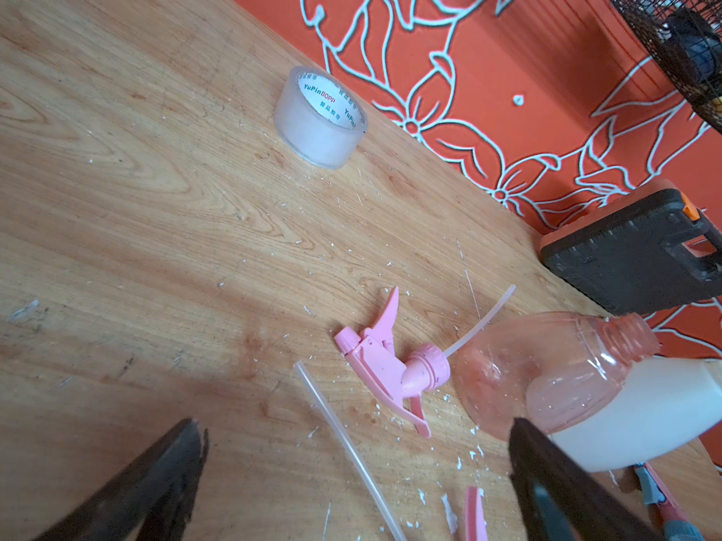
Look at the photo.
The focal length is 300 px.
camera to point <556, 67> distance pls
a: 8.0 inches
b: 38.9 inches
c: 17.7 inches
d: 85.6 inches
Answer: c
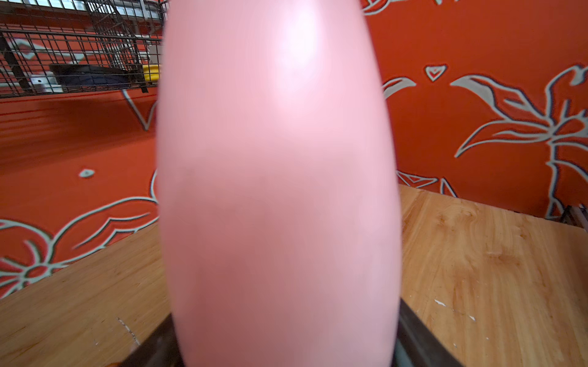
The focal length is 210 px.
camera to point <481, 271> distance pls
a: 6.4 inches
b: 22.1 inches
c: 11.9 inches
d: 41.0 inches
Answer: c
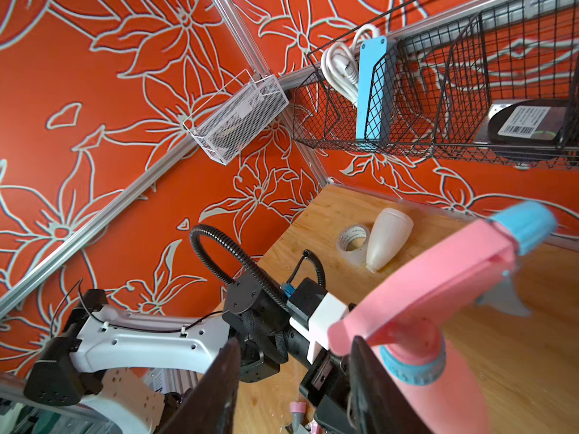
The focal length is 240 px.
camera to point <157, 354> distance pls
a: 4.0 inches
b: 23.0 inches
c: 7.1 inches
d: 12.8 inches
Answer: d
